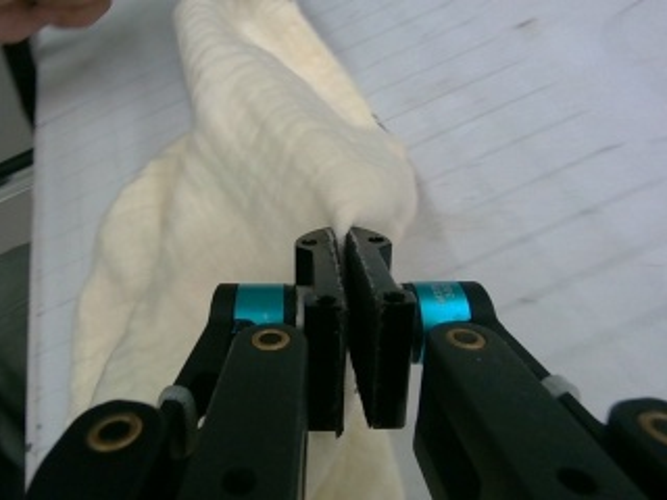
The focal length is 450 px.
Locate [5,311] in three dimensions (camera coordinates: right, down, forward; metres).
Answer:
(-0.221, 0.041, 0.283)

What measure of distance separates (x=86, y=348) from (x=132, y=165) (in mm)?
98

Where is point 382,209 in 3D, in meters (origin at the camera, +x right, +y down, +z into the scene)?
(0.015, -0.013, 0.146)

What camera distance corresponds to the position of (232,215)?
0.17m

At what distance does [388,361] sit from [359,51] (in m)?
0.19

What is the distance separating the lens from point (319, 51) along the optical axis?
20.1cm

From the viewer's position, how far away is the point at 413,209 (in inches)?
6.57

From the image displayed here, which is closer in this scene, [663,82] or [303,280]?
[303,280]

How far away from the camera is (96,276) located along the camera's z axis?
0.18m

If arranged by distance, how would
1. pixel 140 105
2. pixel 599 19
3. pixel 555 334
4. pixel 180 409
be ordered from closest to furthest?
pixel 180 409
pixel 555 334
pixel 599 19
pixel 140 105

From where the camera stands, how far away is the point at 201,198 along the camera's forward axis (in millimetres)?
173

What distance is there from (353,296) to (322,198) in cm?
4.6

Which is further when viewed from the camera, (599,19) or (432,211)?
(599,19)

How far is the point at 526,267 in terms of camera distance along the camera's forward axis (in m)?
0.16

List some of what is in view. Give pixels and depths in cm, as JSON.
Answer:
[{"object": "towel", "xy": [267, 178], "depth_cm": 15.9}]

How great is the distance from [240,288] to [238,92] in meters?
0.11

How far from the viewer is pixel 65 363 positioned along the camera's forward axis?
0.557 ft

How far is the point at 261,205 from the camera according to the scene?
0.16m
